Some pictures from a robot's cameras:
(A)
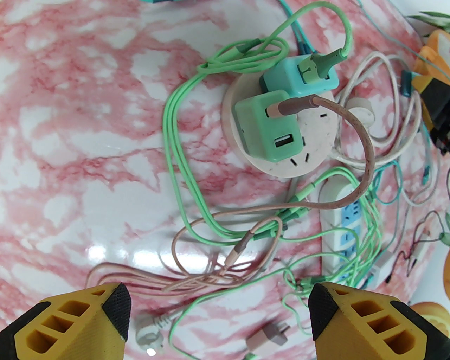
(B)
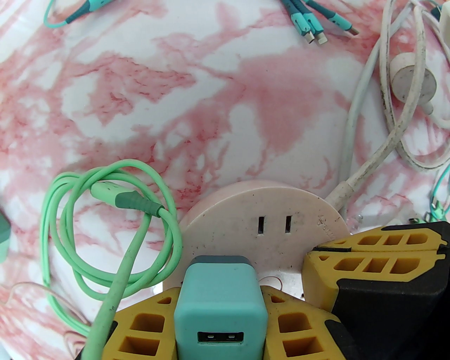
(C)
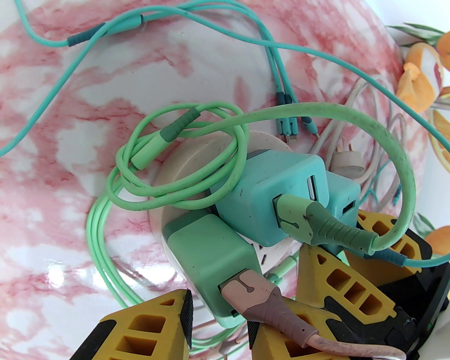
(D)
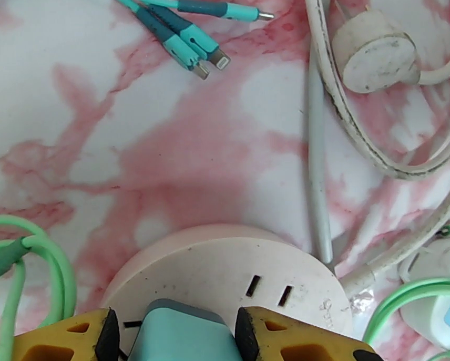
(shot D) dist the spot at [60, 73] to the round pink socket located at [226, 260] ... 9.5 centimetres
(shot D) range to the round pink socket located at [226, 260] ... 10.9 centimetres
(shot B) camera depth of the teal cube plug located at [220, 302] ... 5.6 centimetres
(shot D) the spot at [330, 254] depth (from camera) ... 14.9 centimetres
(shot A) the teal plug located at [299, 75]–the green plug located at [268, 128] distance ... 4.0 centimetres
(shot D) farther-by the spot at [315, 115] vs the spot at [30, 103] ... 2.2 centimetres
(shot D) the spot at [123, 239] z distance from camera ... 13.3 centimetres
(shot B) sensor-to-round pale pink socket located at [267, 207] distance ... 9.9 centimetres
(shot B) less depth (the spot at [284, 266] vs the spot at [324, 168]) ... The spot at [284, 266]
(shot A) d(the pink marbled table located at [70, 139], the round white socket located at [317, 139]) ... 20.6 centimetres
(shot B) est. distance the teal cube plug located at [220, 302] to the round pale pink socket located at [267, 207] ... 5.1 centimetres
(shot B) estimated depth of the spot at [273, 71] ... 12.1 centimetres
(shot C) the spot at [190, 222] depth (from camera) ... 10.4 centimetres
